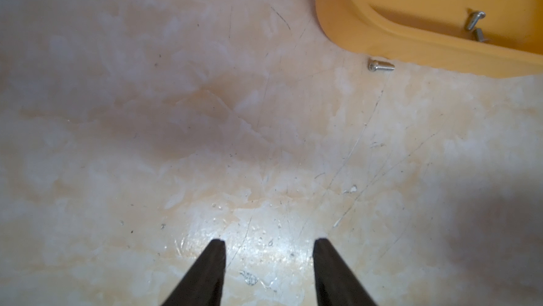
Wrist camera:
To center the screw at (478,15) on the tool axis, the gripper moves 0.200 metres right and 0.094 metres up.
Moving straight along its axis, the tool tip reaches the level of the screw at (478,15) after 0.159 metres.
